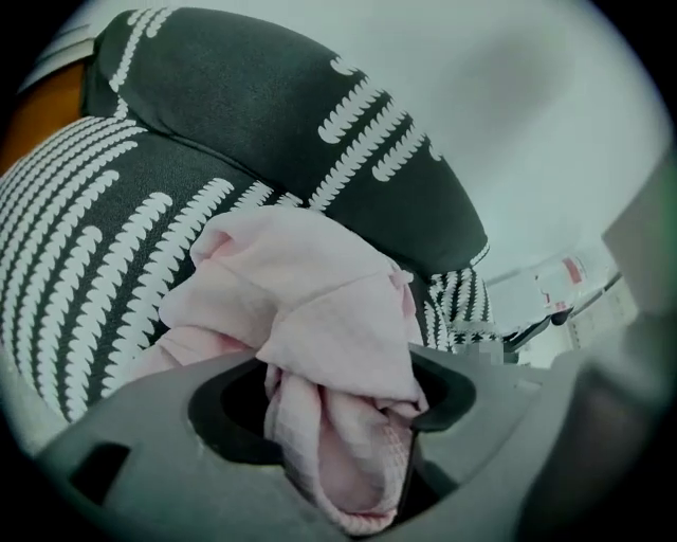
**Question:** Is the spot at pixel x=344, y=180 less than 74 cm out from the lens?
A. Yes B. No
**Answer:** A.

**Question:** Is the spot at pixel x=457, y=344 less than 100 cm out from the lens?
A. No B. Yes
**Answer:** B.

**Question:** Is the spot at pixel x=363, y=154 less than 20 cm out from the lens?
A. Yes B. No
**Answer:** B.

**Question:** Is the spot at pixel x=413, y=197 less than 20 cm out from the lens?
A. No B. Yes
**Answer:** A.

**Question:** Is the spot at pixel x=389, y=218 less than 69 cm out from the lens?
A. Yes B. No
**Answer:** A.

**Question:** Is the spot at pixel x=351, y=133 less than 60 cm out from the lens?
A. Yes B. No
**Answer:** A.

